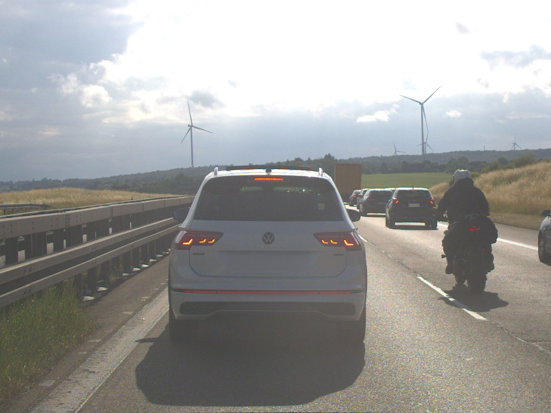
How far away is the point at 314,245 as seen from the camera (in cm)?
1014

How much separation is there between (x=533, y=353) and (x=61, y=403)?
14.8 feet

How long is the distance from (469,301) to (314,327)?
5715 mm

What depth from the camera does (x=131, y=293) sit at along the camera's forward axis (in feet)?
54.3

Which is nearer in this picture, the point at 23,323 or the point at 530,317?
the point at 23,323

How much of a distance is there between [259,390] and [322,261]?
1232mm

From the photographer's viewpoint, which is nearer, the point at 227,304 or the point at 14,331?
the point at 14,331

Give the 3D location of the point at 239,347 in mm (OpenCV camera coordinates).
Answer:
(-317, 1248, 10503)

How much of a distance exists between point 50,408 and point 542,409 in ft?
10.9

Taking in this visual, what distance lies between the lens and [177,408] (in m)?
7.97

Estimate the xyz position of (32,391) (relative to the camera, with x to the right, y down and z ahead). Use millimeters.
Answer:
(-1769, 1341, 8623)

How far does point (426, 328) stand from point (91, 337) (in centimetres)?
357

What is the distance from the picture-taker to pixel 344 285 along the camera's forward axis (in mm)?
10081

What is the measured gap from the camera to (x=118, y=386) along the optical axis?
8.77m

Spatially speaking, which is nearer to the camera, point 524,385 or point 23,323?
point 524,385

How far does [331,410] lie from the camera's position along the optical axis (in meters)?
7.97

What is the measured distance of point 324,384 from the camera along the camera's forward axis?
9.54m

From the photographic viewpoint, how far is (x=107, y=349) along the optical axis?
35.5 ft

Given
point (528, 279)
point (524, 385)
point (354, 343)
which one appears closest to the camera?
point (524, 385)

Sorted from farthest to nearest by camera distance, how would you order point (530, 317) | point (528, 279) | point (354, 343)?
point (528, 279) → point (530, 317) → point (354, 343)

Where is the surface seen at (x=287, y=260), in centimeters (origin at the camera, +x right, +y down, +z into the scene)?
(10, 46, 1016)

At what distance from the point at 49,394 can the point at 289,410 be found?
1821 mm

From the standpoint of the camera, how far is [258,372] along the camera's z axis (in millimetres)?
9698
